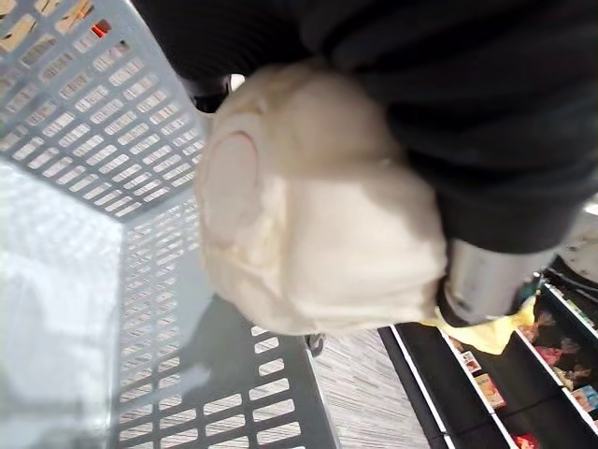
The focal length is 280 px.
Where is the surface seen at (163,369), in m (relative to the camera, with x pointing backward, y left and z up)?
(-0.237, 0.120, -0.113)

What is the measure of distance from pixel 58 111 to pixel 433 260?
0.295 metres

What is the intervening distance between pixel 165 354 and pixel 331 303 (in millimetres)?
227

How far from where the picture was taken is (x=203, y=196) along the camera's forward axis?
8.7 cm

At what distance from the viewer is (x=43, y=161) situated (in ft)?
0.826

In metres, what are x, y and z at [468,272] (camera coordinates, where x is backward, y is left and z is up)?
(-0.071, -0.040, -0.010)

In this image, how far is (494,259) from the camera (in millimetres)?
66

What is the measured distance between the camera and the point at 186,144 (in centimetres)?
26.9

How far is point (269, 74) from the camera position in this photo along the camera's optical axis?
0.247 ft

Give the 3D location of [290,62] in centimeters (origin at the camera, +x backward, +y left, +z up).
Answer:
(-7.8, 0.5, 4.7)

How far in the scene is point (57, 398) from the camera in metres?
0.213

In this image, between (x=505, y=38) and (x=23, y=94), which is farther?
(x=23, y=94)

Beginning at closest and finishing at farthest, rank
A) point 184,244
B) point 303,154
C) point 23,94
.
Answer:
point 303,154 < point 23,94 < point 184,244

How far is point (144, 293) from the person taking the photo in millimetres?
280

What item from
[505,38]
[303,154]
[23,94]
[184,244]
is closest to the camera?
[505,38]

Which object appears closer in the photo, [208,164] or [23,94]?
[208,164]

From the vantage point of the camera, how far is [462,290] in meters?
0.075

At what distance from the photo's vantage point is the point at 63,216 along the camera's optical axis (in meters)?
0.266

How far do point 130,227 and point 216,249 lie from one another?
294 millimetres

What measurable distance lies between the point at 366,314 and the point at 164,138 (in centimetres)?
25.6

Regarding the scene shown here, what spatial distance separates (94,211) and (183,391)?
20.7cm

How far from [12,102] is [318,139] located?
0.276 metres
